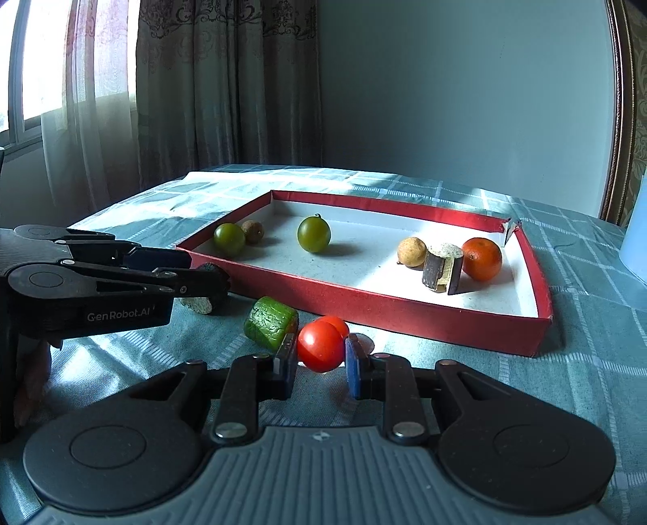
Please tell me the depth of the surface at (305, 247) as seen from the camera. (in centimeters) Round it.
30 cm
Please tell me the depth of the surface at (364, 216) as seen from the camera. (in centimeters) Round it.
37 cm
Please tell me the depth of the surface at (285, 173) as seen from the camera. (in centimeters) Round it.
64 cm
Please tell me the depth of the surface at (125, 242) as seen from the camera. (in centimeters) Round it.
18 cm
